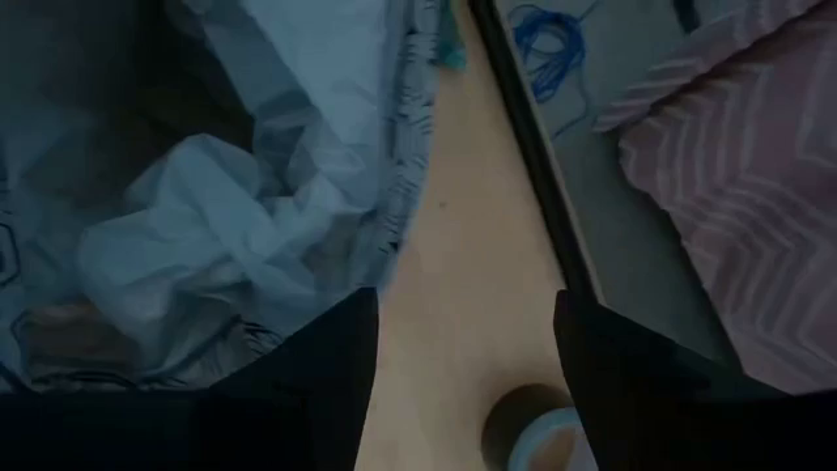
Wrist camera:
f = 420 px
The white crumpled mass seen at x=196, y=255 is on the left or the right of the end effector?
Left.

